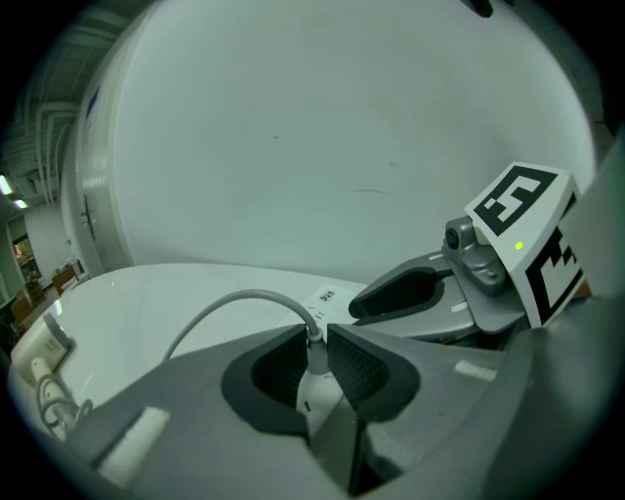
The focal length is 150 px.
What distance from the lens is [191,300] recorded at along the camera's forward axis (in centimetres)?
20.1

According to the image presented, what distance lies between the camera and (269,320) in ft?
0.60

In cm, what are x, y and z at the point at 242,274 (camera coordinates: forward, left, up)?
(27.9, 14.4, -4.9)

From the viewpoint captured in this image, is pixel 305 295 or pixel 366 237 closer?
pixel 305 295

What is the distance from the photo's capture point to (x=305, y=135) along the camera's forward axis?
20.6 centimetres

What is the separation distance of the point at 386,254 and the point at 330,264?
0.368 feet

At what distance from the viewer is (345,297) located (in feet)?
0.63

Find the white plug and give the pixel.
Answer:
[315, 358]

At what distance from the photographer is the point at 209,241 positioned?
30.0 centimetres

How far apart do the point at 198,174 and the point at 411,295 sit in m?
0.41

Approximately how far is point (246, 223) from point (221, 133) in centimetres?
18.5

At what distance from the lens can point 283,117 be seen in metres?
0.20

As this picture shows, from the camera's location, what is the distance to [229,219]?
0.902ft

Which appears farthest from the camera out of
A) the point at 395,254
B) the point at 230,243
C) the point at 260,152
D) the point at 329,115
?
the point at 230,243

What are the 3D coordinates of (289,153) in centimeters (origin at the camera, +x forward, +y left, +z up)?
(22.0, 4.1, 16.3)

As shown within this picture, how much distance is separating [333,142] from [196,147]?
27.4cm

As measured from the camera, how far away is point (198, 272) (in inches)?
10.82

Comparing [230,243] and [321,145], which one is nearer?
[321,145]
